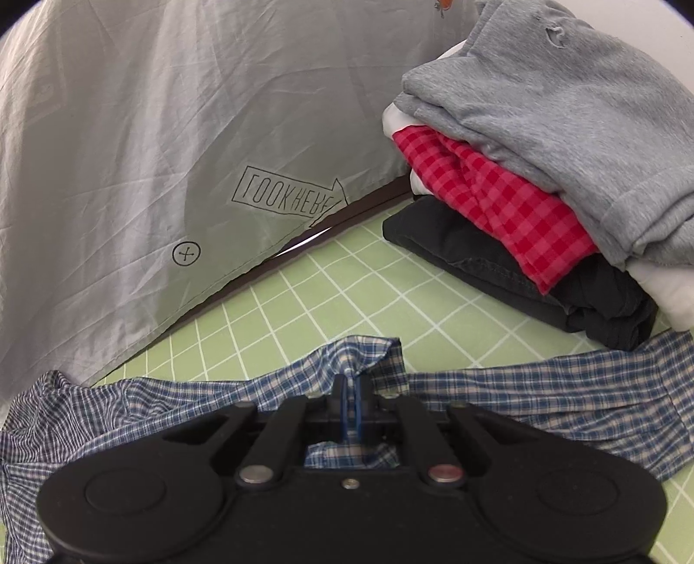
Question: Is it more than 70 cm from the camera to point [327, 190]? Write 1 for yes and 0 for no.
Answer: 0

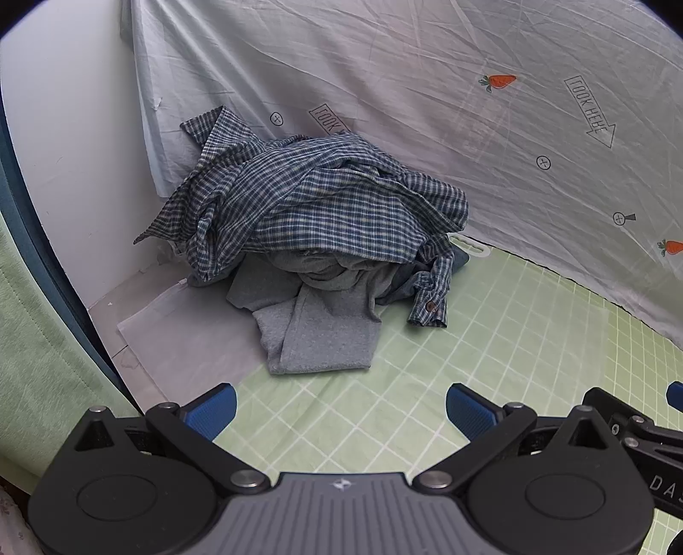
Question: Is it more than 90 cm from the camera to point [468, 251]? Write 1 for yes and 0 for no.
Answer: 0

